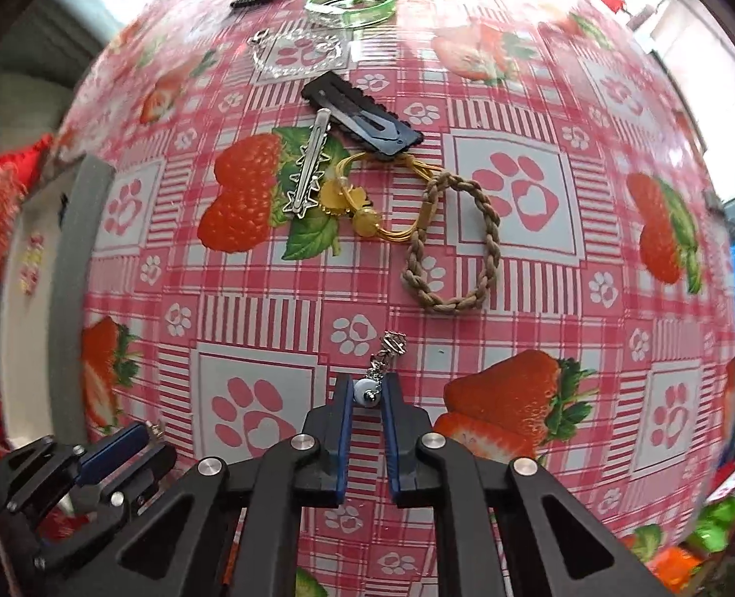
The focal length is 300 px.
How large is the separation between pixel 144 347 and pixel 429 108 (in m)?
0.22

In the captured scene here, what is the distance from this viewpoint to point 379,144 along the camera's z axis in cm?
13.6

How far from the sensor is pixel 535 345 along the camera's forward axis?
126 mm

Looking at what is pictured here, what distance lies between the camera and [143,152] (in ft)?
0.55

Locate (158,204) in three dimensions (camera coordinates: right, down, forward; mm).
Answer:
(-138, -63, 158)

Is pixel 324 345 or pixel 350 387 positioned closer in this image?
pixel 350 387

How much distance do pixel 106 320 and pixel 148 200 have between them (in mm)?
88

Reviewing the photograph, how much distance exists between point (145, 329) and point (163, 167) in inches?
4.42

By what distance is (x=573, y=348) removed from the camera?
12.4cm

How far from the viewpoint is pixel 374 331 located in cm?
13.5

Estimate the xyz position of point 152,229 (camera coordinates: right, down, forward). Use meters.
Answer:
(-0.138, -0.046, 0.156)

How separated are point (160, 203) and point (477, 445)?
23.1cm

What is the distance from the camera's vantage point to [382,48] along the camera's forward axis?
6.29 inches

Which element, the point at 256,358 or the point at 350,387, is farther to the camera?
the point at 256,358

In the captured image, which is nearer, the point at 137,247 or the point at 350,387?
the point at 350,387

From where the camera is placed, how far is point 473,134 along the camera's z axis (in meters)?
0.14

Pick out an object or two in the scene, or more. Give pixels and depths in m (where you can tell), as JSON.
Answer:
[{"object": "black snap clip", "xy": [363, 114], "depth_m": 0.143}, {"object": "clear bead bracelet", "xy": [296, 54]}, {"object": "braided bracelet", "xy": [464, 246]}, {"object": "silver dangling earring", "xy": [387, 350], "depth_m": 0.133}, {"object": "silver star clip", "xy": [309, 168], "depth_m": 0.141}, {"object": "yellow hair tie", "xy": [367, 213]}]

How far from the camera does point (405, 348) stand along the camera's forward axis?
0.13 m
